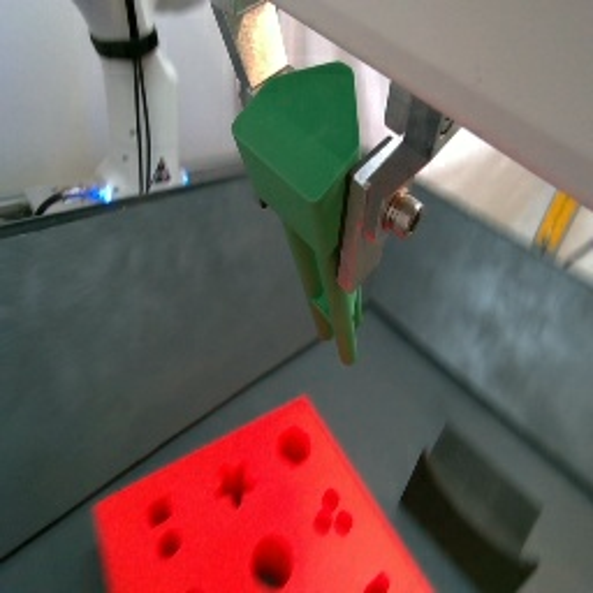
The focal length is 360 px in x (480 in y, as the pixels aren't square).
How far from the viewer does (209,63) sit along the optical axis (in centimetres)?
96.0

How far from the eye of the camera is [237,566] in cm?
30.0

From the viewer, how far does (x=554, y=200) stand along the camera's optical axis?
0.598m

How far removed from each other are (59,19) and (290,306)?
612mm

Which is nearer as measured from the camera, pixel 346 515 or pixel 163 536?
pixel 163 536

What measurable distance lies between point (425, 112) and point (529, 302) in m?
0.584

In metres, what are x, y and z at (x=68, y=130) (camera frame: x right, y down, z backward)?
(-0.463, -0.264, -0.752)

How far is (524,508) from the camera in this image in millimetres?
414

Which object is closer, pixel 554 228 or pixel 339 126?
pixel 339 126

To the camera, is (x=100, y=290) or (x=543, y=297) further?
(x=543, y=297)

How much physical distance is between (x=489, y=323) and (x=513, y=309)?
0.124 ft

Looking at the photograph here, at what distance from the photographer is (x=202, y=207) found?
1.556 ft

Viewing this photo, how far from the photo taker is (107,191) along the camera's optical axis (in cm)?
59.5

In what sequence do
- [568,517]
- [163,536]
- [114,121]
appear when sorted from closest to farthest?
[163,536] → [568,517] → [114,121]

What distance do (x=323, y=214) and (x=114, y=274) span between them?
34.8cm

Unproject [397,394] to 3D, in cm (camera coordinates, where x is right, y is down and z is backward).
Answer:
(16.0, 10.7, -53.8)

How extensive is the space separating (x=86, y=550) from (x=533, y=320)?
62.7 cm

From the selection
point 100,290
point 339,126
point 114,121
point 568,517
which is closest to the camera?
point 339,126

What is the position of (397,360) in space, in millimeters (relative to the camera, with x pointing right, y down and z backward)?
(175, 75, -590)

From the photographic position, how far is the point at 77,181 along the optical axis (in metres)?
0.795

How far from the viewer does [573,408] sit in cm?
50.8

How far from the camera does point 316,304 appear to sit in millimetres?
198

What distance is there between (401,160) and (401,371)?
505 mm
